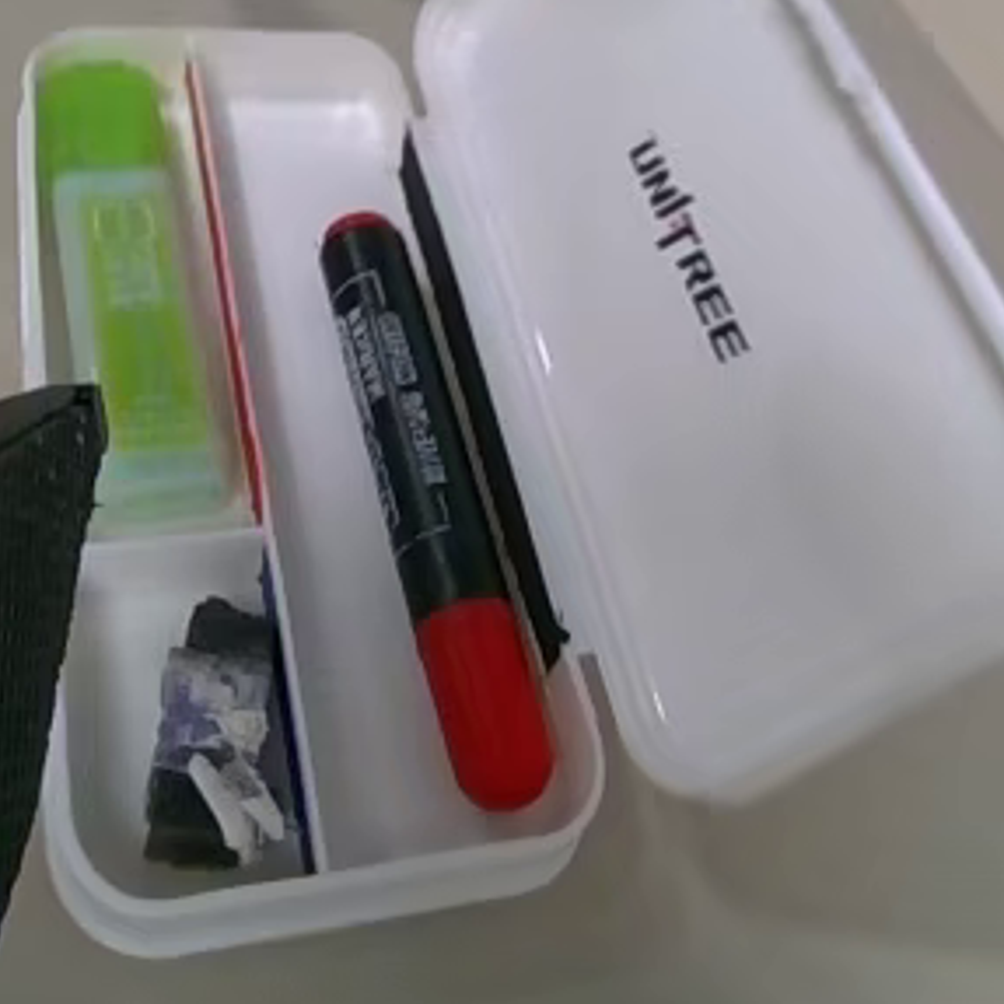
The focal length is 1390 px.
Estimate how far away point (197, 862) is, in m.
0.219
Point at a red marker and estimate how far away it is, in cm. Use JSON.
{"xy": [481, 680], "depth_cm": 24.0}
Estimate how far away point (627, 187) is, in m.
0.274
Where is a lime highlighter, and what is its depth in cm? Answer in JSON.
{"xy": [103, 134], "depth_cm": 29.7}
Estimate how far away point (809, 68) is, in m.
0.237
